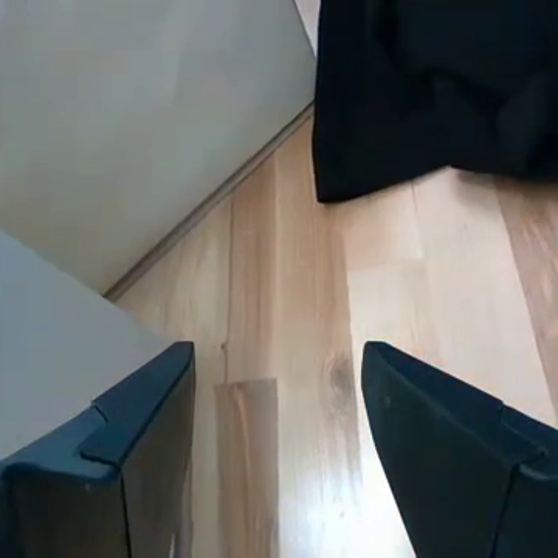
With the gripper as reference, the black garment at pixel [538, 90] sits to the right.
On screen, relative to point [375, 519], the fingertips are higher.
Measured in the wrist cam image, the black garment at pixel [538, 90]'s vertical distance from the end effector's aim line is 6.1 cm up.
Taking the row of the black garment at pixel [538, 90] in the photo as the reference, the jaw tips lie below it.
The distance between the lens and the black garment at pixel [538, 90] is 24.2 cm.
